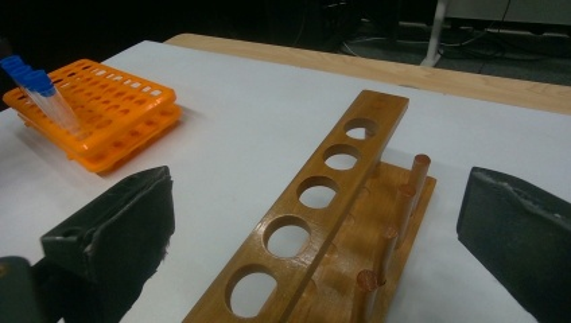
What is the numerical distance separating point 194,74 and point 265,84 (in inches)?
5.30

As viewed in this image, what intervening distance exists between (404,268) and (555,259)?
0.158 metres

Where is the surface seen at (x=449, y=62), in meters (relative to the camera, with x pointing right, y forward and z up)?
(0.890, 1.576, 0.535)

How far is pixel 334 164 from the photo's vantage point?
0.944ft

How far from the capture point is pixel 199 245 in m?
0.242

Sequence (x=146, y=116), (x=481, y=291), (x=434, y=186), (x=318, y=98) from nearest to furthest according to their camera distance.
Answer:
1. (x=481, y=291)
2. (x=434, y=186)
3. (x=146, y=116)
4. (x=318, y=98)

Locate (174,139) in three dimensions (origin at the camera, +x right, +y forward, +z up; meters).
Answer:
(-0.134, 0.355, 0.027)

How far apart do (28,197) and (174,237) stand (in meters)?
0.194

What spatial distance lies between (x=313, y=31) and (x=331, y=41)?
0.233m

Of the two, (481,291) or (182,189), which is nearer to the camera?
(481,291)

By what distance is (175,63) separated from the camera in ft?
1.698

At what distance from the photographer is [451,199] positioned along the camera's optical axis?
0.788 feet

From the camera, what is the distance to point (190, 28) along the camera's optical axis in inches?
58.80

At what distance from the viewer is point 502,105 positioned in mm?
317

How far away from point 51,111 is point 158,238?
28.1 cm

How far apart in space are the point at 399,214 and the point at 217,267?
141mm

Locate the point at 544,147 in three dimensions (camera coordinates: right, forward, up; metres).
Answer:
(0.239, 0.267, 0.013)

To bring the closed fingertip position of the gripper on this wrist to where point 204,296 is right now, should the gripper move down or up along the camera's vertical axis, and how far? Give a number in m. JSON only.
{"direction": "down", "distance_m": 0.051}

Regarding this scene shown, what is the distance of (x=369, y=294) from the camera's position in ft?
0.424

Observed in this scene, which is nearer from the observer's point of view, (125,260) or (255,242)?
(125,260)

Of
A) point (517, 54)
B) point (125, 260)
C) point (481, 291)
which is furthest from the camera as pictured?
point (517, 54)

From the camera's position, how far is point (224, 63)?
1.611 feet

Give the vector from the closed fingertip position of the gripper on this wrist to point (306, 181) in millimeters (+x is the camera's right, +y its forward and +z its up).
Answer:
(3, 53, -5)

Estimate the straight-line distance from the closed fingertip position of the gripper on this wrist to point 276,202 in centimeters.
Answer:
4.7

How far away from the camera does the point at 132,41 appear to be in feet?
3.954

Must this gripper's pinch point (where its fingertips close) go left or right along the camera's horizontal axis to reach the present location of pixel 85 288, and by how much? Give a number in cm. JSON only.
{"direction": "left", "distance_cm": 4.8}

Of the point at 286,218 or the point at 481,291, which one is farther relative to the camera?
the point at 481,291
